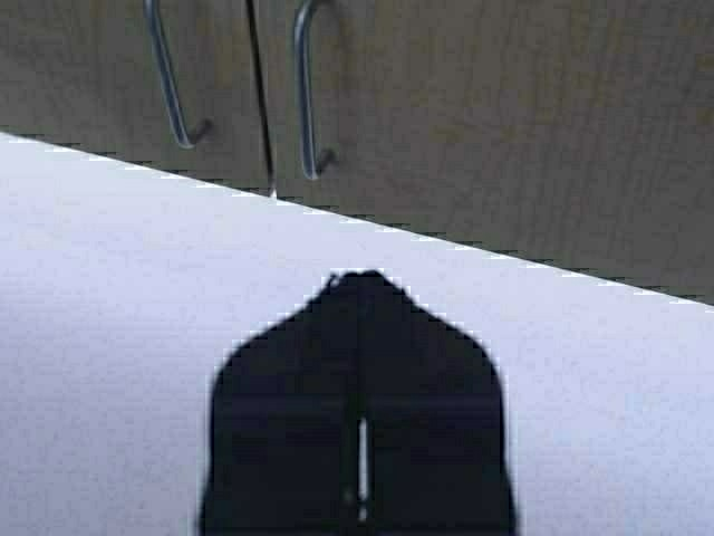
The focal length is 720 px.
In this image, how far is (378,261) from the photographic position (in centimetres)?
79.2

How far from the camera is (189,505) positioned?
1.937 ft
